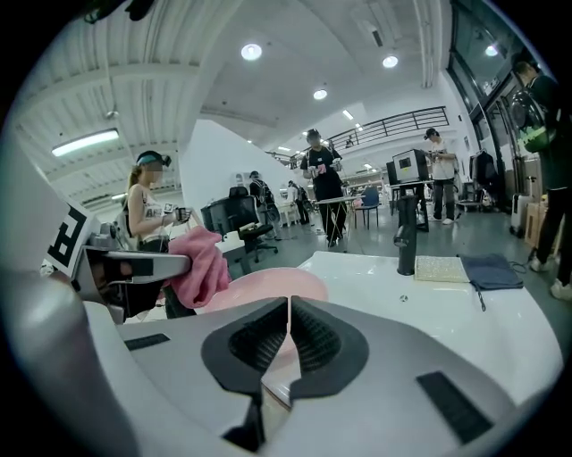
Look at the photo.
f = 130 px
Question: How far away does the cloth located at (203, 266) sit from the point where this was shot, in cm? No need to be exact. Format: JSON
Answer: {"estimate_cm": 16}

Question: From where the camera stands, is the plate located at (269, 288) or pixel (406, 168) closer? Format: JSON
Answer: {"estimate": "plate located at (269, 288)"}

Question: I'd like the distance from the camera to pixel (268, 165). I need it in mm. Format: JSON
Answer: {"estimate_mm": 4119}

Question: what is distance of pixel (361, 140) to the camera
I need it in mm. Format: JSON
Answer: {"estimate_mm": 4416}

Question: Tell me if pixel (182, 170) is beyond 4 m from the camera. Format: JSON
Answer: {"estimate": false}

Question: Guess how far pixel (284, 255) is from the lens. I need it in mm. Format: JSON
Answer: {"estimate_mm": 1991}

